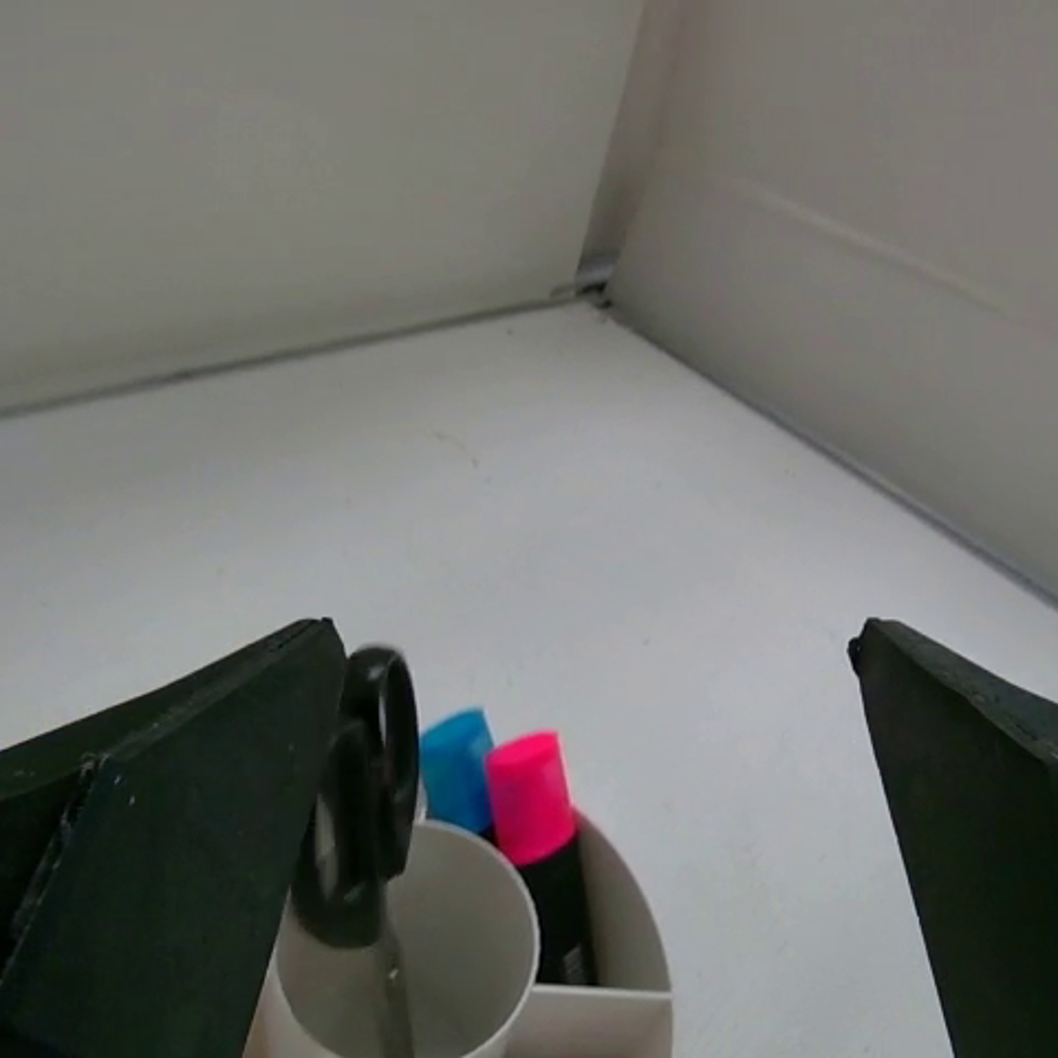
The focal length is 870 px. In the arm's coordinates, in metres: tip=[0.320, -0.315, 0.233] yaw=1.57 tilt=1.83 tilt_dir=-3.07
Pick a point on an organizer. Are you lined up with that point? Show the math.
Organizer: pixel (622, 1019)
Going straight down, the gripper lands at: (487, 982)
Offset right in the image ≈ 0.041 m
Offset up in the image ≈ 0.006 m, after correcting for the viewing angle (in raw pixels, the point is below the landing spot)
Image right, in the arm's axes = (cos(yaw), sin(yaw)) = (cos(1.57), sin(1.57)) = (0.001, 1.000)
Image up, in the arm's axes = (-sin(yaw), cos(yaw)) = (-1.000, 0.001)
Move = offset right × image right + offset up × image up = 0.041 × (0.001, 1.000) + 0.006 × (-1.000, 0.001) = (-0.006, 0.041) m
Goal = tip + move = (0.320, -0.315) + (-0.006, 0.041) = (0.314, -0.274) m
Length of the move = √((-0.006)² + 0.041²) = 0.041 m
Lined up (within 0.02 m)? 0.041 ≥ 0.02, so no
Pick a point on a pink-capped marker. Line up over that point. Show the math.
Pink-capped marker: pixel (534, 821)
Going straight down, the gripper lands at: (487, 982)
Offset right in the image ≈ 0.007 m
Offset up in the image ≈ 0.046 m
Image right, in the arm's axes = (cos(yaw), sin(yaw)) = (cos(1.57), sin(1.57)) = (0.001, 1.000)
Image up, in the arm's axes = (-sin(yaw), cos(yaw)) = (-1.000, 0.001)
Move = offset right × image right + offset up × image up = 0.007 × (0.001, 1.000) + 0.046 × (-1.000, 0.001) = (-0.046, 0.007) m
Goal = tip + move = (0.320, -0.315) + (-0.046, 0.007) = (0.274, -0.308) m
Length of the move = √((-0.046)² + 0.007²) = 0.047 m
Already lined up (within 0.02 m)? 0.047 ≥ 0.02, so no
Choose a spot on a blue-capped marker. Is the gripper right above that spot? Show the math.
Blue-capped marker: pixel (457, 748)
Going straight down, the gripper lands at: (487, 982)
Offset right in the image ≈ -0.019 m
Offset up in the image ≈ 0.059 m
Image right, in the arm's axes = (cos(yaw), sin(yaw)) = (cos(1.57), sin(1.57)) = (0.001, 1.000)
Image up, in the arm's axes = (-sin(yaw), cos(yaw)) = (-1.000, 0.001)
Move = offset right × image right + offset up × image up = -0.019 × (0.001, 1.000) + 0.059 × (-1.000, 0.001) = (-0.059, -0.019) m
Goal = tip + move = (0.320, -0.315) + (-0.059, -0.019) = (0.261, -0.334) m
Length of the move = √((-0.059)² + (-0.019)²) = 0.062 m
Lined up (within 0.02 m)? 0.062 ≥ 0.02, so no
